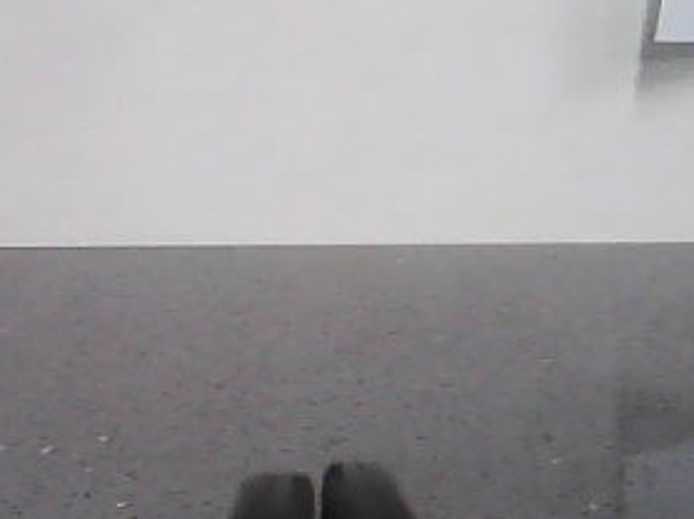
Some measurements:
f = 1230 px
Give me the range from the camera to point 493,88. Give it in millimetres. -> 688 mm from the camera.
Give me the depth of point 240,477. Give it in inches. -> Estimated at 16.9 in.
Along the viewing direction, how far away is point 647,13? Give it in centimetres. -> Depth: 67.7 cm.
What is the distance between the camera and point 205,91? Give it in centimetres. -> Close to 68.6 cm.
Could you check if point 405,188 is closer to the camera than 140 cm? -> yes
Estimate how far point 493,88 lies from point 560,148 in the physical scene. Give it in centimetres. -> They're about 5.2 cm apart.
